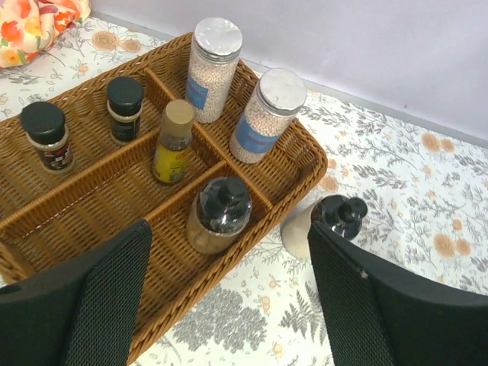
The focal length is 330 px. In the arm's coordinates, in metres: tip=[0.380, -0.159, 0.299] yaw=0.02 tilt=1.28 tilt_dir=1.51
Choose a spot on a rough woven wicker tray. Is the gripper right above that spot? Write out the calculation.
Rough woven wicker tray: at (37, 216)
Spot straight below the gripper: (171, 287)
Offset right in the image: about -0.158 m
Offset up in the image: about 0.069 m
Image right, in the arm's axes = (cos(yaw), sin(yaw)) = (cos(0.02), sin(0.02)) = (1.000, 0.020)
Image up, in the arm's axes = (-sin(yaw), cos(yaw)) = (-0.020, 1.000)
Move = offset right * image right + offset up * image up = -0.158 * (1.000, 0.020) + 0.069 * (-0.020, 1.000) = (-0.159, 0.066) m
Goal = tip + move = (0.380, -0.159) + (-0.159, 0.066) = (0.221, -0.093) m
Length of the move = sqrt((-0.159)^2 + 0.066^2) = 0.172 m
Lined up (within 0.02 m)? 0.172 >= 0.02, so no
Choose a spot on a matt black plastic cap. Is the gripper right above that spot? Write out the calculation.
Matt black plastic cap: at (42, 118)
Spot straight below the gripper: (171, 287)
Offset right in the image: about -0.151 m
Offset up in the image: about 0.150 m
Image right, in the arm's axes = (cos(yaw), sin(yaw)) = (cos(0.02), sin(0.02)) = (1.000, 0.020)
Image up, in the arm's axes = (-sin(yaw), cos(yaw)) = (-0.020, 1.000)
Move = offset right * image right + offset up * image up = -0.151 * (1.000, 0.020) + 0.150 * (-0.020, 1.000) = (-0.154, 0.147) m
Goal = tip + move = (0.380, -0.159) + (-0.154, 0.147) = (0.226, -0.012) m
Length of the move = sqrt((-0.154)^2 + 0.147^2) = 0.213 m
Lined up (within 0.02 m)? 0.213 >= 0.02, so no
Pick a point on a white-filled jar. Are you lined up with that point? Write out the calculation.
White-filled jar: at (216, 41)
Spot straight below the gripper: (171, 287)
Offset right in the image: about 0.017 m
Offset up in the image: about 0.254 m
Image right, in the arm's axes = (cos(yaw), sin(yaw)) = (cos(0.02), sin(0.02)) = (1.000, 0.020)
Image up, in the arm's axes = (-sin(yaw), cos(yaw)) = (-0.020, 1.000)
Move = offset right * image right + offset up * image up = 0.017 * (1.000, 0.020) + 0.254 * (-0.020, 1.000) = (0.012, 0.254) m
Goal = tip + move = (0.380, -0.159) + (0.012, 0.254) = (0.392, 0.095) m
Length of the move = sqrt(0.012^2 + 0.254^2) = 0.254 m
Lined up (within 0.02 m)? 0.254 >= 0.02, so no
